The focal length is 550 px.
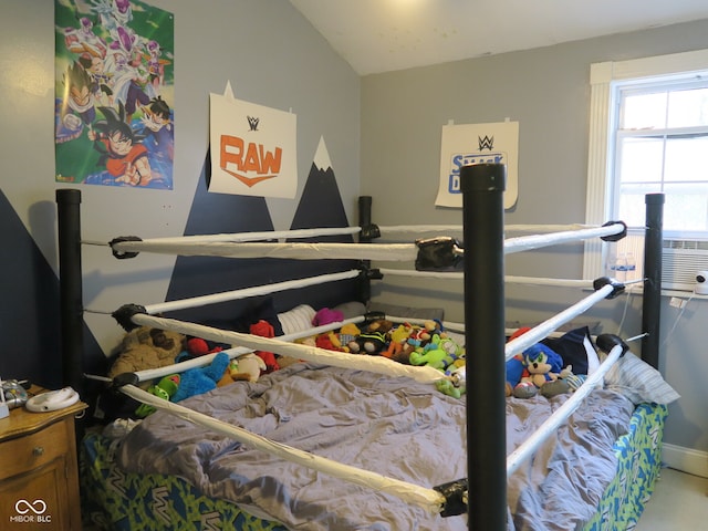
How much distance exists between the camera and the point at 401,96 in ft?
9.55

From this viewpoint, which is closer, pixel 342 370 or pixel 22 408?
pixel 22 408

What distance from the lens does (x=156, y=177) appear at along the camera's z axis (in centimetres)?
209

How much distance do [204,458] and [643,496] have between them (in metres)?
1.57

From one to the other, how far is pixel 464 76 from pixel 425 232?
797mm

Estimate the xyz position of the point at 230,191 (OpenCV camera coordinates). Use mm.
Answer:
(-532, -317, 2354)

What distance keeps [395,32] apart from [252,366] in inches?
67.5

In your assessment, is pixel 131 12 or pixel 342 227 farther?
pixel 342 227

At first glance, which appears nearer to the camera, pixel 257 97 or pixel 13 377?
pixel 13 377

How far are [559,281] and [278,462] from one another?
56.3 inches

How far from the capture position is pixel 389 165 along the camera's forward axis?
118 inches

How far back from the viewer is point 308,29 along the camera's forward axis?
272 cm

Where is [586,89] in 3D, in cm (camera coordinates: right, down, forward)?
(103, -78, 241)

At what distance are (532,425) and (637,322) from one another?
38.5 inches

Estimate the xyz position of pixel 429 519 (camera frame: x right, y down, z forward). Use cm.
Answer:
(17, 56, 119)

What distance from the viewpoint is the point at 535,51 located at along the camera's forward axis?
2.52m

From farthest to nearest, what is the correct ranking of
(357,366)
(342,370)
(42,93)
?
(342,370), (42,93), (357,366)

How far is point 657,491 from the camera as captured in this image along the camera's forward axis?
7.07 ft

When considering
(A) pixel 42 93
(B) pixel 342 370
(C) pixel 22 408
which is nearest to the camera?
(C) pixel 22 408

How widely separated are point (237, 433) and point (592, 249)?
183cm

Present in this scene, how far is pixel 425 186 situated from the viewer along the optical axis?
2881 millimetres

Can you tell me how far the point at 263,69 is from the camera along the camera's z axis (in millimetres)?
2490

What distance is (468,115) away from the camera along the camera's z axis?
2.72m
